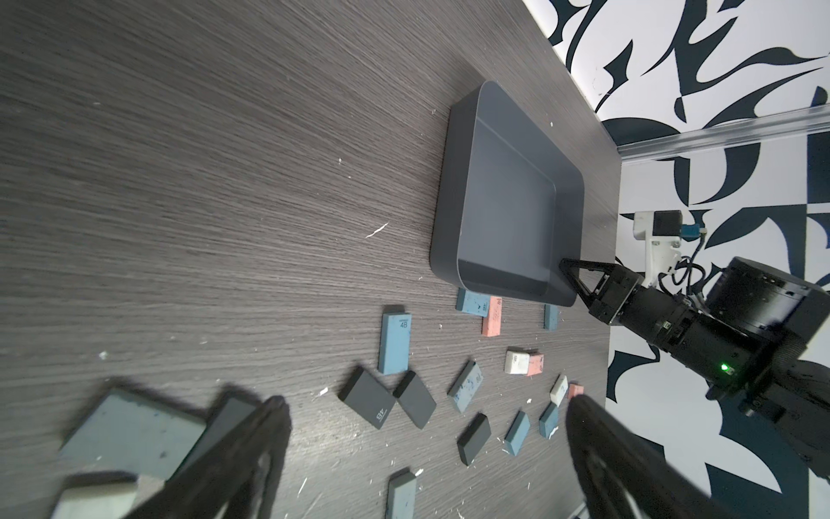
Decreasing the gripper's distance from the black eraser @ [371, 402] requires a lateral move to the left.
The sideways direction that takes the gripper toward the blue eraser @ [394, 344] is left.
